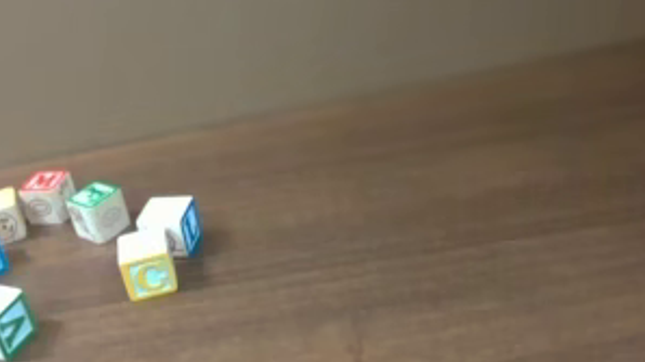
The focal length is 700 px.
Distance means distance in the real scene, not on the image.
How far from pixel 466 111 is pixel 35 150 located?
37.9 centimetres

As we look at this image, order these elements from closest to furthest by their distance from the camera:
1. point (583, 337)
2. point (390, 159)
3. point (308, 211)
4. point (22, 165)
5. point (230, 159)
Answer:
point (583, 337)
point (308, 211)
point (390, 159)
point (230, 159)
point (22, 165)

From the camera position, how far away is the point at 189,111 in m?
0.624

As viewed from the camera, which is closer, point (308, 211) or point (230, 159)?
point (308, 211)

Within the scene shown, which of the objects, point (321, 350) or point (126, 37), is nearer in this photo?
point (321, 350)

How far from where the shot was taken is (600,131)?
0.526 metres

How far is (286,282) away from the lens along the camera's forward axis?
41.8 centimetres

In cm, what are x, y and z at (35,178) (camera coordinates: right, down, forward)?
(-21.9, -0.1, 51.5)

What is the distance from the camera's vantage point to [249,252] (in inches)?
17.66

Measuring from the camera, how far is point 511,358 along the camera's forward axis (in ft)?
1.143

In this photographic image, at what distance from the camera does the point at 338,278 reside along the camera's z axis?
417 millimetres

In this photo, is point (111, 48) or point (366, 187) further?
point (111, 48)

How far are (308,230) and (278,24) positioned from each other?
21.7 centimetres

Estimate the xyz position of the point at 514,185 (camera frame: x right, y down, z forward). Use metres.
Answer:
(0.123, 0.002, 0.480)

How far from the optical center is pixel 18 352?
0.389m

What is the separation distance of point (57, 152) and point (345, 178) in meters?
0.280

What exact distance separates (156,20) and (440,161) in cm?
26.1

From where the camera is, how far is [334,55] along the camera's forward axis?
62.3 centimetres

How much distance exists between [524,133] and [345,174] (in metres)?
0.136

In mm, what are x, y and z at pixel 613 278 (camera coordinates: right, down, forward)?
(150, 50, 390)

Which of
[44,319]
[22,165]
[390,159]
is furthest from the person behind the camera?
[22,165]

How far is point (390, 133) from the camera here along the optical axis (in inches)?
22.26

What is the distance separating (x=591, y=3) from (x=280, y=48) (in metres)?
0.277
